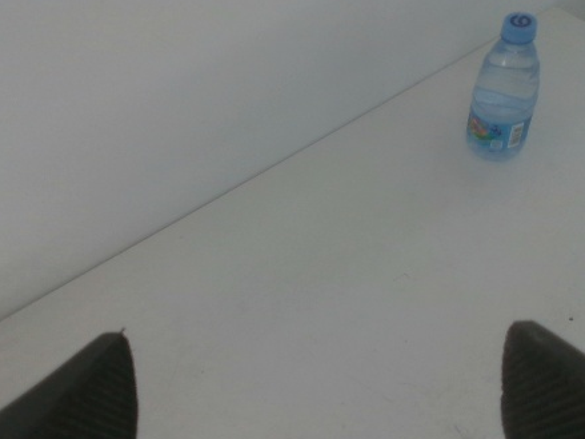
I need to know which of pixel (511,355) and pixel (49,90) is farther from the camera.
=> pixel (49,90)
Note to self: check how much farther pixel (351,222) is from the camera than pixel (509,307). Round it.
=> 4 inches
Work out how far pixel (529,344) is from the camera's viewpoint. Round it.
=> 4 inches
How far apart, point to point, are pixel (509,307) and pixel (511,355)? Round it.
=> 19 inches
